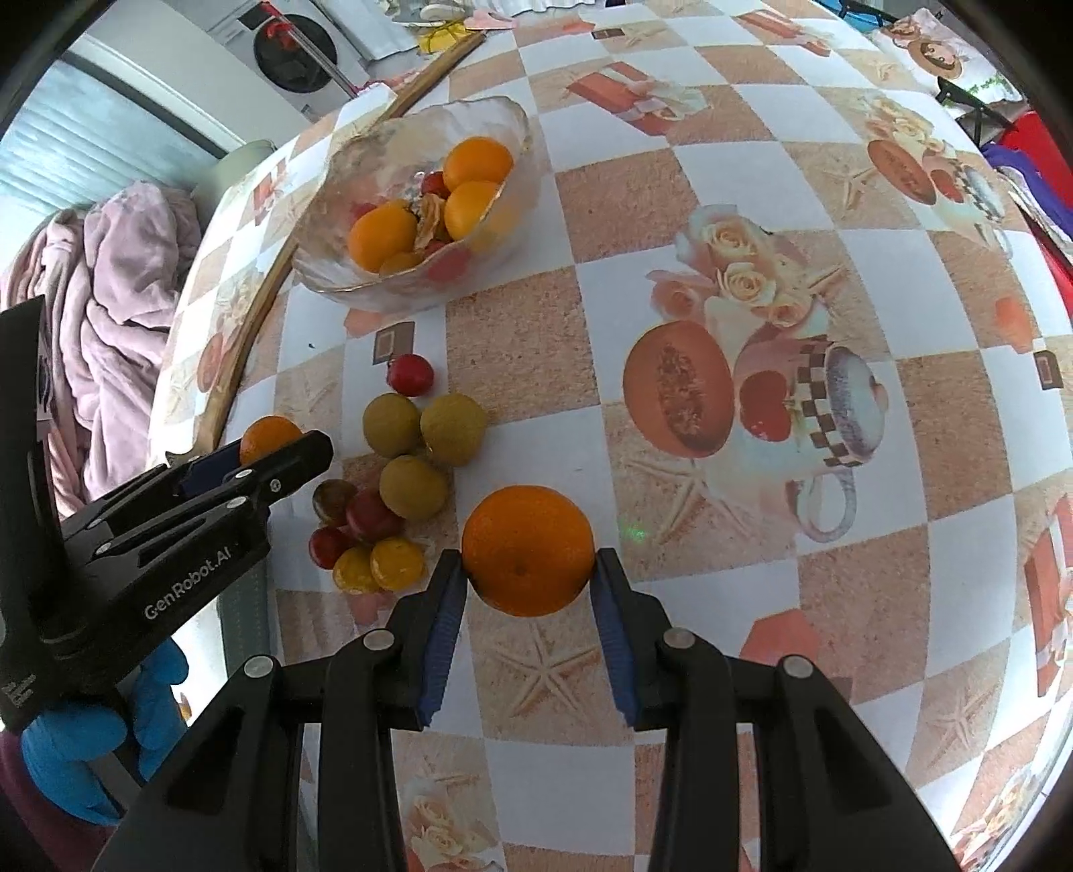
Q: If a laser pointer held at the bigger orange at (527, 540) put its dot on the long wooden back-scratcher at (221, 395), in which direction across the image was it shining, left or right?
[a] left
[b] right
A: a
Q: Judging sizes from this photo as if everything were the same distance away, would you underestimate or overestimate the size of the bigger orange at (527, 540) relative to the smaller orange at (273, 431)?
[a] overestimate
[b] underestimate
A: a
Q: If something moved straight from the lens to each object at the same pace, which trip, to the bigger orange at (527, 540) or the smaller orange at (273, 431), would be slower?
[a] the smaller orange
[b] the bigger orange
A: a
Q: To move the view from the long wooden back-scratcher at (221, 395) over to the bigger orange at (527, 540), should the frame pan right or left?
[a] left
[b] right
A: b
Q: If you cropped rows off the bottom of the photo one at a time, which of the long wooden back-scratcher at (221, 395) or the bigger orange at (527, 540) would disappear first?
[a] the long wooden back-scratcher
[b] the bigger orange
A: b
